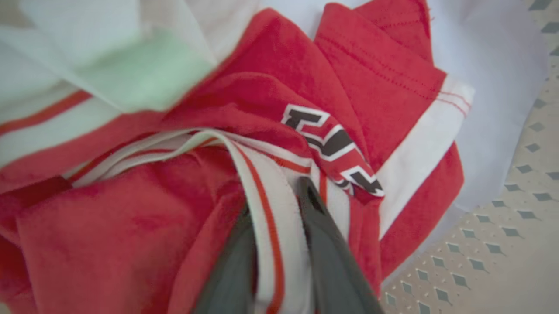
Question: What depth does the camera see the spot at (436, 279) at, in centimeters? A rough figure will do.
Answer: 13 cm

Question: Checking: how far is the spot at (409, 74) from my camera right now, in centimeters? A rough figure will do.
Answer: 11 cm

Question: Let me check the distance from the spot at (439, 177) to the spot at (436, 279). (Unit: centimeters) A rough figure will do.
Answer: 6 cm

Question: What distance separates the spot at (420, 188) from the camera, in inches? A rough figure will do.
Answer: 4 in

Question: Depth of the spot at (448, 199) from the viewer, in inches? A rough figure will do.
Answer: 5 in

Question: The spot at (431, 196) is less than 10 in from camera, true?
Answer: yes

